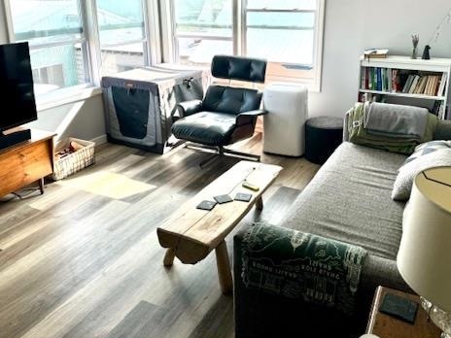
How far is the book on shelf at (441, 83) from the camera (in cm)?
369.1
